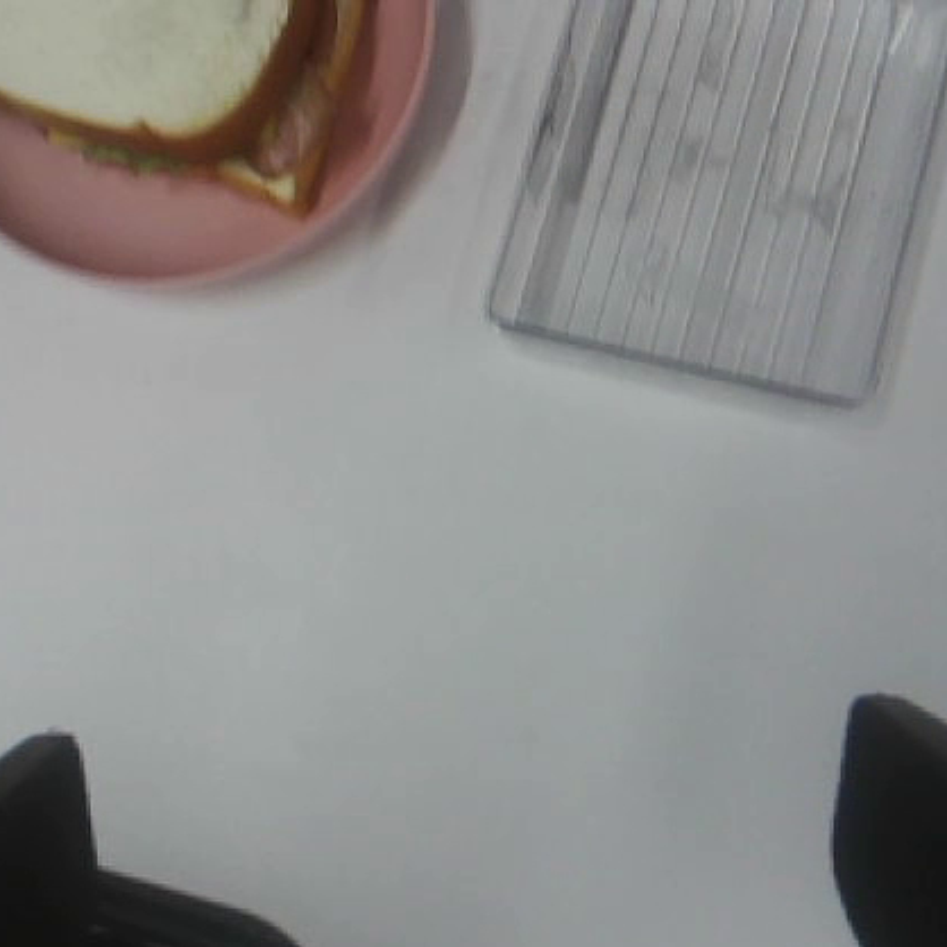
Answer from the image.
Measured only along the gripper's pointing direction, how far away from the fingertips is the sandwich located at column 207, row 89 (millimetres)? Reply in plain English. The forward offset of the sandwich located at column 207, row 89 from the gripper's fingertips along the approach axis is 325 millimeters.
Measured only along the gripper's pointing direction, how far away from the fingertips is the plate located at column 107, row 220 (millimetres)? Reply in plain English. The forward offset of the plate located at column 107, row 220 from the gripper's fingertips along the approach axis is 361 millimeters.
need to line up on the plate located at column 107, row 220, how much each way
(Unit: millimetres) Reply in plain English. You point straight at the plate located at column 107, row 220 after moving 125 millimeters left and 16 millimeters up.
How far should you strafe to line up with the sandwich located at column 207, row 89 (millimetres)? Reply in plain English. The left/right gap between the gripper fingers and the sandwich located at column 207, row 89 measures 76 millimeters left.
